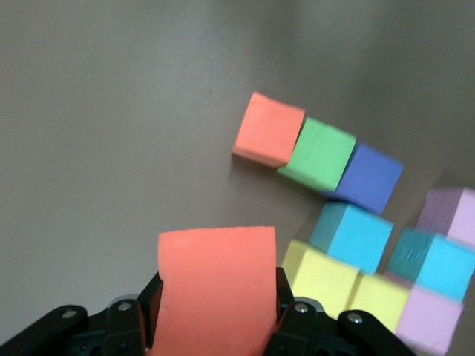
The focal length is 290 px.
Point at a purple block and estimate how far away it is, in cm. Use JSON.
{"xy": [372, 173], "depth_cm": 31.6}
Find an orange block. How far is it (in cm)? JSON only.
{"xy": [218, 311], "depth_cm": 12.3}
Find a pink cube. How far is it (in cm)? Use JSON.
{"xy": [429, 319], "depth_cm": 32.1}
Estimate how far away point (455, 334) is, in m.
0.387
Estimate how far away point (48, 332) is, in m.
0.096
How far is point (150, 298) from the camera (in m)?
0.124
